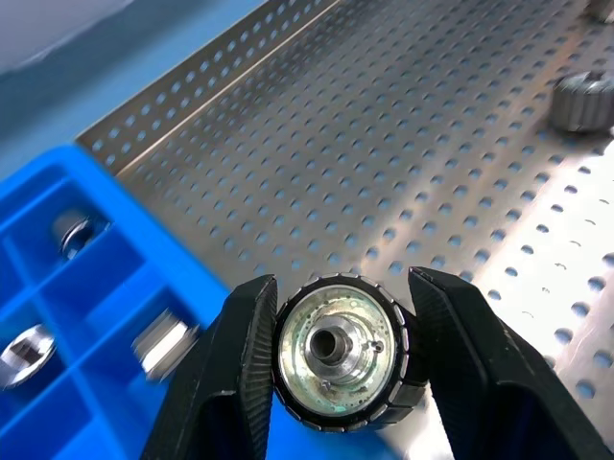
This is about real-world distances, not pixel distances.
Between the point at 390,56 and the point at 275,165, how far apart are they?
5.65 inches

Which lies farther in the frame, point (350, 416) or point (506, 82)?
point (506, 82)

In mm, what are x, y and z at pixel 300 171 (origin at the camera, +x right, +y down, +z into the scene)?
(-4, -44, 268)

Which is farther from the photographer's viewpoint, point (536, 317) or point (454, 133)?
point (454, 133)

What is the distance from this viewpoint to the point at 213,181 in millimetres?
284

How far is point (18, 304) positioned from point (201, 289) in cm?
12.1

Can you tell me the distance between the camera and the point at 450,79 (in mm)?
284

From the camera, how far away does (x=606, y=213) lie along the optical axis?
199 mm

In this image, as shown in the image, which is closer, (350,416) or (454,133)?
(350,416)

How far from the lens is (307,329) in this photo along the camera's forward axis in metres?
0.096

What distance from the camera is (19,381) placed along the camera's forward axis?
18.6 cm

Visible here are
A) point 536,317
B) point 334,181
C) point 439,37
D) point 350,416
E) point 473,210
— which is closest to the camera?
point 350,416

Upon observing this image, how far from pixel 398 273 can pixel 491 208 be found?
0.068 meters

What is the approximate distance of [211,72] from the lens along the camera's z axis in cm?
34.5

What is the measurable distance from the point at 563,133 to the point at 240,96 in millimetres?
250

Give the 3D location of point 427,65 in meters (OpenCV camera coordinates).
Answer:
(0.097, -0.134, 0.299)

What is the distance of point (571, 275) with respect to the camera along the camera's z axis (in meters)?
0.185

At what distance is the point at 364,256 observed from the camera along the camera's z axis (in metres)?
0.218

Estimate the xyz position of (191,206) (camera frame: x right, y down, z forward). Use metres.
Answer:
(-0.084, -0.019, 0.275)

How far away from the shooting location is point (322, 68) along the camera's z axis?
0.331m

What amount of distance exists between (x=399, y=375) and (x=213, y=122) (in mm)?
291

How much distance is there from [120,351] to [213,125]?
0.209 m

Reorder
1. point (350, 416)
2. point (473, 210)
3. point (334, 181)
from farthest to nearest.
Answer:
point (334, 181) → point (473, 210) → point (350, 416)
